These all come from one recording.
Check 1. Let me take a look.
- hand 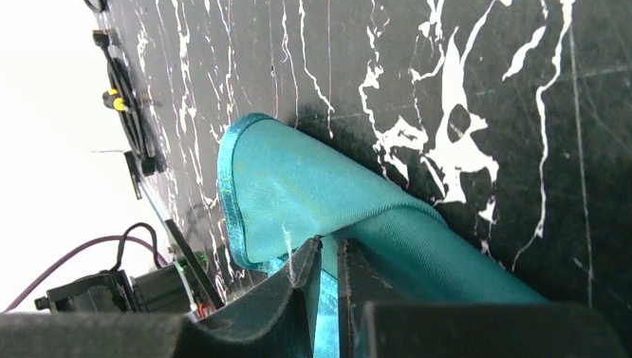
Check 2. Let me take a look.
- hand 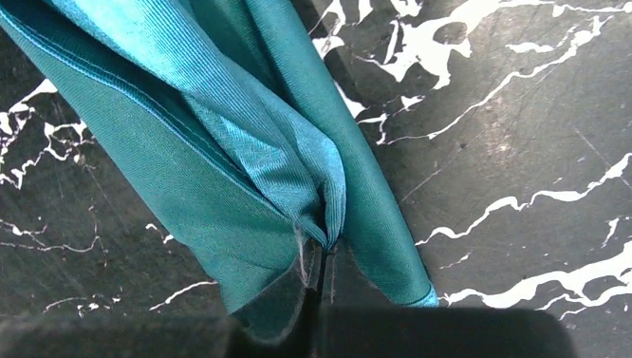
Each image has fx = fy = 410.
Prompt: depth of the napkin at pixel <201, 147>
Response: 13.1 centimeters

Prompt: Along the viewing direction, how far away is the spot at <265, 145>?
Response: 12.4 centimeters

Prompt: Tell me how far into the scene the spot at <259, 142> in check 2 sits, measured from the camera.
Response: 12.4 centimeters

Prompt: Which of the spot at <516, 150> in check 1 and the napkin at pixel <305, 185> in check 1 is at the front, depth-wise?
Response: the spot at <516, 150> in check 1

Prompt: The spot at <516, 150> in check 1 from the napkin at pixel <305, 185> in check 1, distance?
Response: 7.2 centimeters

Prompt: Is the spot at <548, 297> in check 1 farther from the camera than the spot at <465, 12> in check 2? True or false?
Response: false

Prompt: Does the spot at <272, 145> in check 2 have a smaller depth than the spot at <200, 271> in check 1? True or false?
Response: true

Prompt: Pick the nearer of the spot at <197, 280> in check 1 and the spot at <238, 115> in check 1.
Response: the spot at <238, 115> in check 1

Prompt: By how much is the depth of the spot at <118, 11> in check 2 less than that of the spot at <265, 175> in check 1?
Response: 4.2 centimeters

